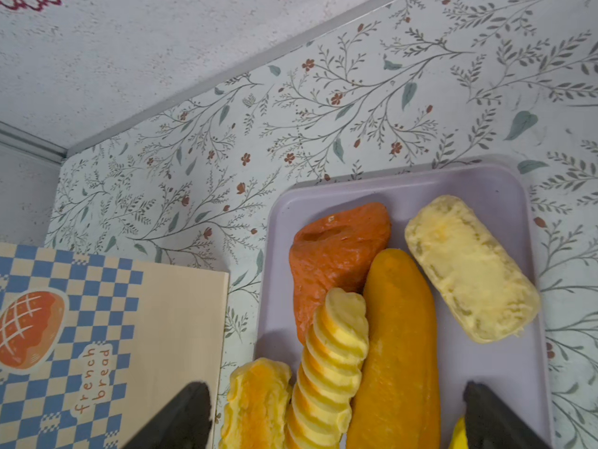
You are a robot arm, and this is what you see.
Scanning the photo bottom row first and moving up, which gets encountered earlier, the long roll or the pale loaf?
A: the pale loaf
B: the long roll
B
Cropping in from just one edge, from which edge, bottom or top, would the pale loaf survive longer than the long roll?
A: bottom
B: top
A
